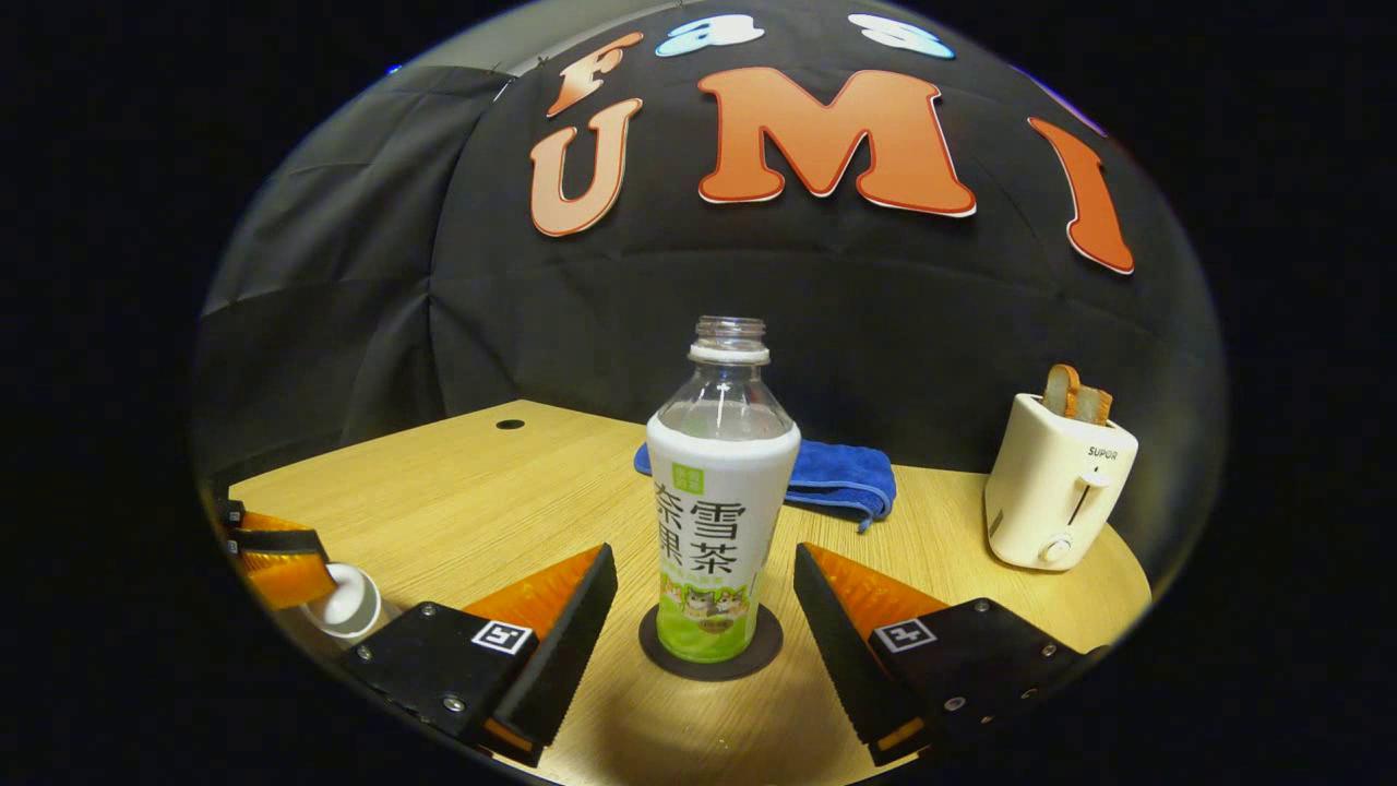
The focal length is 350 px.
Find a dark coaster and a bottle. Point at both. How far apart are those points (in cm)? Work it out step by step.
Dark coaster: pixel (764, 645), depth: about 17.6 cm
Bottle: pixel (721, 513), depth: about 11.5 cm
Difference in the image plane: about 14.4 cm
Depth difference = 17.6 - 11.5 = 6.1 cm
Total distance = sqrt(difference in the image plane^2 + depth difference^2) = sqrt(14.4^2 + 6.1^2) = 15.6 cm
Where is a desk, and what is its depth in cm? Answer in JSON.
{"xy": [481, 479], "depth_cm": 39.6}
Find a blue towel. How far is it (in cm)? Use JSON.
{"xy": [842, 475], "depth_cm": 34.9}
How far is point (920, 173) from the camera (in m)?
0.270
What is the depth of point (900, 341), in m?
0.371
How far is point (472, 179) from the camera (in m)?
0.581
